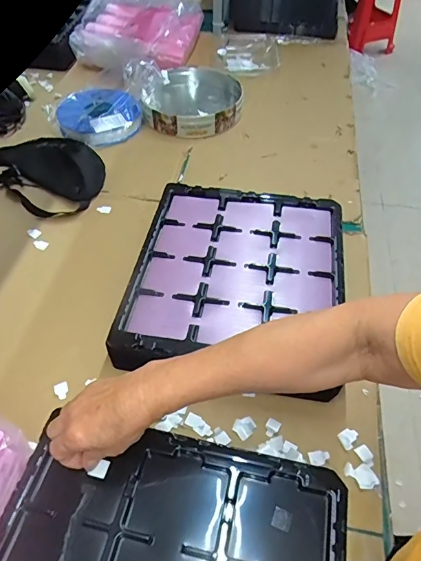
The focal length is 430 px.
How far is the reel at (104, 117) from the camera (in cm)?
98.6
